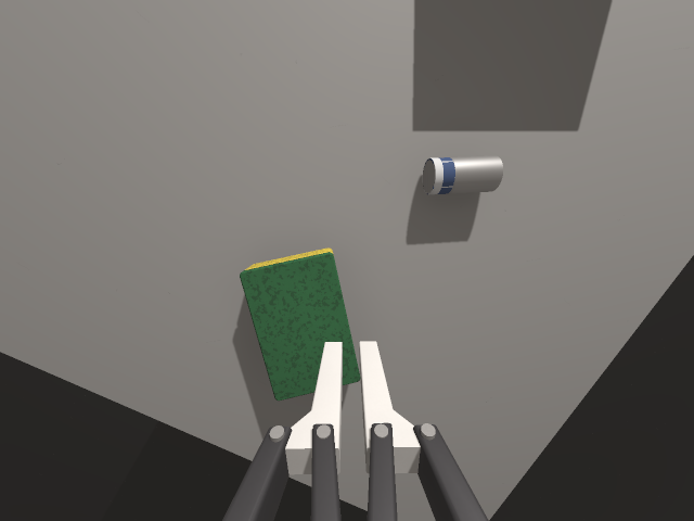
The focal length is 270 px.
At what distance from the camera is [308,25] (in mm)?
189

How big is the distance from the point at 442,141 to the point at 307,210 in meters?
0.12

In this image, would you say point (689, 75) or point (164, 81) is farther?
point (689, 75)

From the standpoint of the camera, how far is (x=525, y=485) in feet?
4.49

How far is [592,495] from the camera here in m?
1.42

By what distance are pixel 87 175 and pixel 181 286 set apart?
0.10 m

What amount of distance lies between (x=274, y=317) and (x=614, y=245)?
0.965 feet

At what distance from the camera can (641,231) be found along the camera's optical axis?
0.24m

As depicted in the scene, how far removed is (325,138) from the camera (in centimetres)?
20.2

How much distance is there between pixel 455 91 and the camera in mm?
204

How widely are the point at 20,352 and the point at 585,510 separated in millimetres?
2318

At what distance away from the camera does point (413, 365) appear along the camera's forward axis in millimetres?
239

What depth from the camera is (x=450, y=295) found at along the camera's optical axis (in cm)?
23.1

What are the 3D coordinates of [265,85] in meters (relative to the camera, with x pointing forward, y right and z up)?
(0.193, -0.059, 0.126)

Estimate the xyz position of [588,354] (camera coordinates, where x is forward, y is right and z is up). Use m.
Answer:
(0.252, 0.227, -0.088)

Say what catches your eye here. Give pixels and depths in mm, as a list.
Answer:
- sponge [298,319]: 190 mm
- battery [462,175]: 189 mm
